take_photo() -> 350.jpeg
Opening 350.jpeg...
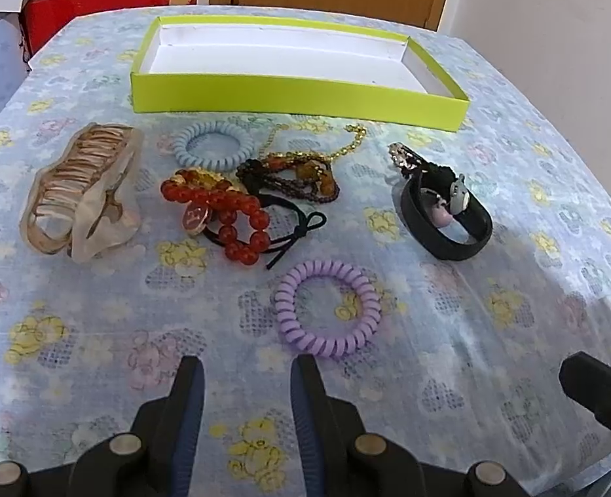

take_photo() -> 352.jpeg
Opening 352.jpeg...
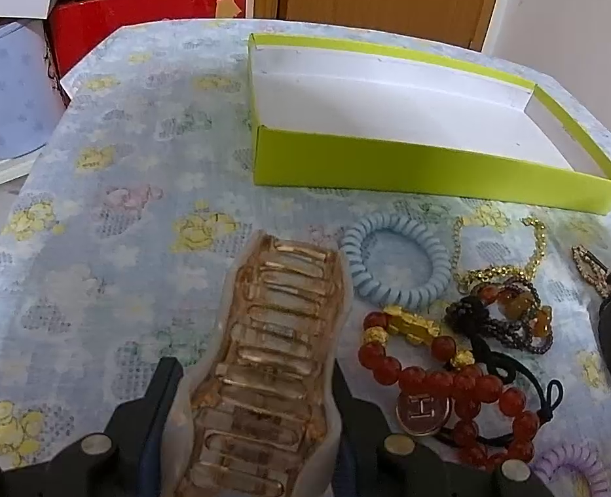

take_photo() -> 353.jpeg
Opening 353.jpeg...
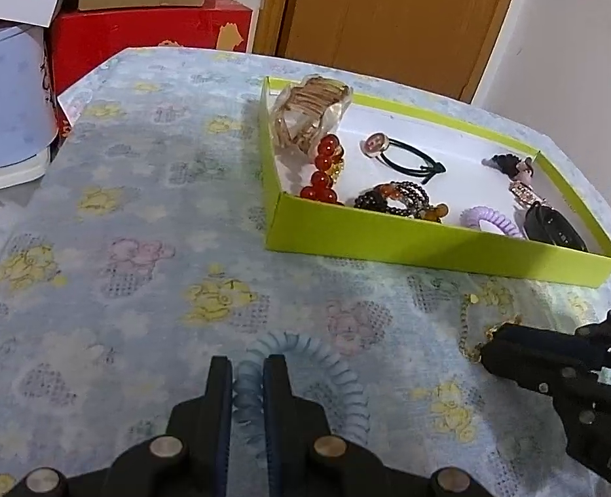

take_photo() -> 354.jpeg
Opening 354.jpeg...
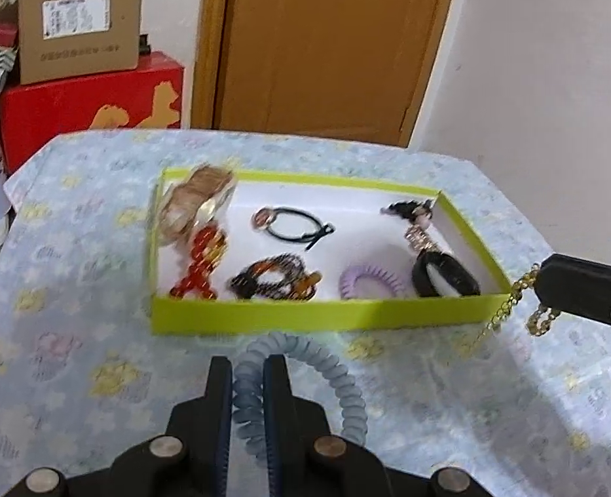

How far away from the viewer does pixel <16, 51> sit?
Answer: 53.8 centimeters
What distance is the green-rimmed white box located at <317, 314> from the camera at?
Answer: 25.4 centimeters
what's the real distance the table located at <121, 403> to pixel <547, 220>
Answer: 140.3 centimeters
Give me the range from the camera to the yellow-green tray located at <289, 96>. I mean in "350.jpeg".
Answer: 29.1 centimeters
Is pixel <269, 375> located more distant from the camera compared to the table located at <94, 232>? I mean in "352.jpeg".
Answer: no
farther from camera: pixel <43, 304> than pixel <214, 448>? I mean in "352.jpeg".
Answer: yes
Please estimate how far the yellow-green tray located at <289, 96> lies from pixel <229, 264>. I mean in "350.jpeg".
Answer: 15.6 centimeters
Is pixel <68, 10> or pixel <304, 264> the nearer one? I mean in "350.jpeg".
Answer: pixel <304, 264>
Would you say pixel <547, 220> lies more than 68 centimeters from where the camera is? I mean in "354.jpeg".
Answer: yes
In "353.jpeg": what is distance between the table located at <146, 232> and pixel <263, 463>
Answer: 12.2 centimeters
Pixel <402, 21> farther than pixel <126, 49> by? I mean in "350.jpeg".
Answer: 94.1 centimeters
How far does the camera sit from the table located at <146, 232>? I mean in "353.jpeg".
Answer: 18.6 centimeters
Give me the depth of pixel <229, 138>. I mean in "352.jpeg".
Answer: 23.2 centimeters
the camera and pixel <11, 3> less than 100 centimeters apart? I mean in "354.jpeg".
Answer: yes
